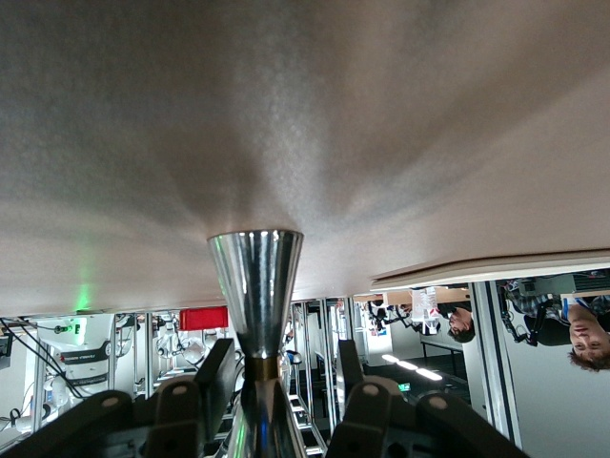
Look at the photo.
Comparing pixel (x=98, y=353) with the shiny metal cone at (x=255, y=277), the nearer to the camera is the shiny metal cone at (x=255, y=277).
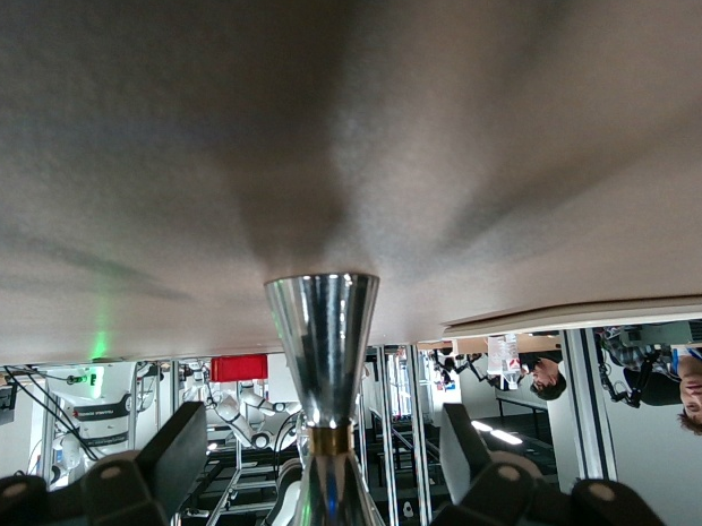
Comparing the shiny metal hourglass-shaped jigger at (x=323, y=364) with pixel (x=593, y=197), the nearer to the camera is pixel (x=593, y=197).
